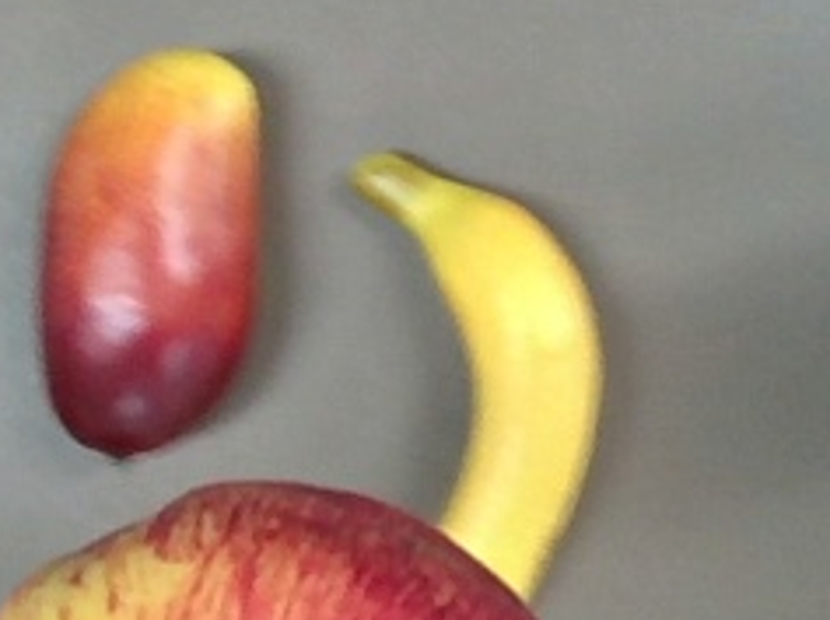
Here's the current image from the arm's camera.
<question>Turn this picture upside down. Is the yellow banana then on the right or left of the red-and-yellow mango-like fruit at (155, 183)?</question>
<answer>left</answer>
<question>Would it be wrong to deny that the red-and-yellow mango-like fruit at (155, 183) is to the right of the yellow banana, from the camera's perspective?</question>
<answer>no</answer>
